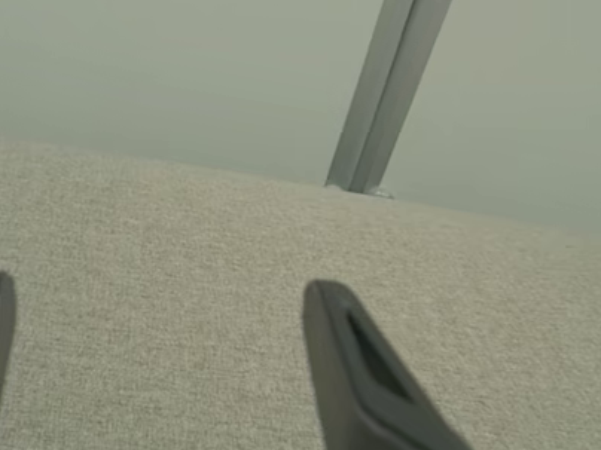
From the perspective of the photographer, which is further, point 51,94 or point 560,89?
point 560,89

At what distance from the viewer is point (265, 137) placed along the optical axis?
2.570 ft

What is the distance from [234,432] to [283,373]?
0.044 metres

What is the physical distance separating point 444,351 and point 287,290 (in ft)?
0.248

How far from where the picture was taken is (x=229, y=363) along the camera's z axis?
299 millimetres

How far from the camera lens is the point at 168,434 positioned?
25.7 centimetres

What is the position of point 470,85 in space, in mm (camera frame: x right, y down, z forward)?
(171, -144, 816)

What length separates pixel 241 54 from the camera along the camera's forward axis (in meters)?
0.724

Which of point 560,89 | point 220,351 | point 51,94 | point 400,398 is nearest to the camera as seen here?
point 400,398

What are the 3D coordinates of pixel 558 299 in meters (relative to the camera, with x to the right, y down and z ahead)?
(0.137, 0.041, 0.431)

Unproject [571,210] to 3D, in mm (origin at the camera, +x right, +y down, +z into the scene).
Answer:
(300, -15, 906)

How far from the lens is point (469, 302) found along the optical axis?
39.9cm

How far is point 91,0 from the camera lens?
0.643 metres

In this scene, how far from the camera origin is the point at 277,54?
736 mm

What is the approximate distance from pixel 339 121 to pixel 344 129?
0.47 inches

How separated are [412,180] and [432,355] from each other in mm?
530

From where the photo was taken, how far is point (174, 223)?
38.6 centimetres

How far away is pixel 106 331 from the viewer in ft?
0.959

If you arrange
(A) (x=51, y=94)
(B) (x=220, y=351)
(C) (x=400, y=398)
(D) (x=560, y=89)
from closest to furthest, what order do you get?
(C) (x=400, y=398)
(B) (x=220, y=351)
(A) (x=51, y=94)
(D) (x=560, y=89)

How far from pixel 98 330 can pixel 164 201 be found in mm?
132

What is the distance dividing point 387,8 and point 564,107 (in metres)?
0.231

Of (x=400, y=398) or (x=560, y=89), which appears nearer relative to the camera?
(x=400, y=398)
